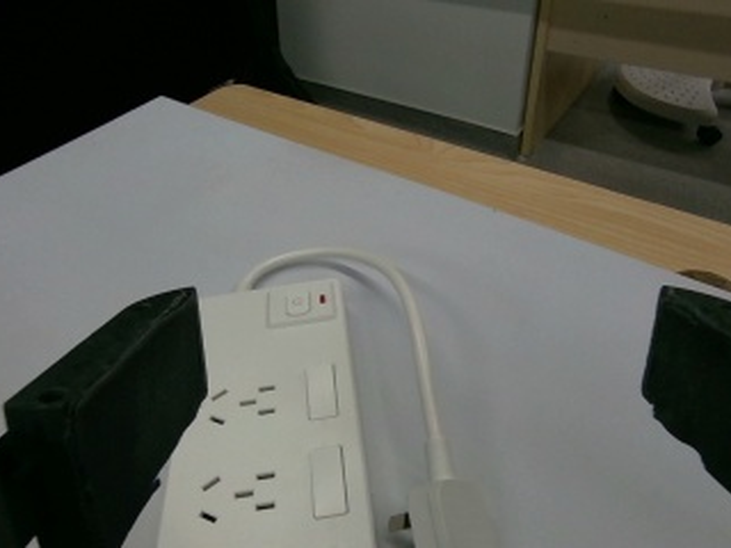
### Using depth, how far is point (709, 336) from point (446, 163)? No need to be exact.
roughly 39 cm

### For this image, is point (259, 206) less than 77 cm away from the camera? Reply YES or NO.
YES

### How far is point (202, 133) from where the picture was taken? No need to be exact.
About 48 cm from the camera.

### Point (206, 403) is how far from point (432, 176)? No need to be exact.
Roughly 28 cm.

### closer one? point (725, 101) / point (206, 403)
Point (206, 403), I think.

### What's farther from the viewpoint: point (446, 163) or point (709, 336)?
Looks like point (446, 163).

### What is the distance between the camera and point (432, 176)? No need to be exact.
Point (432, 176) sits about 43 cm away.

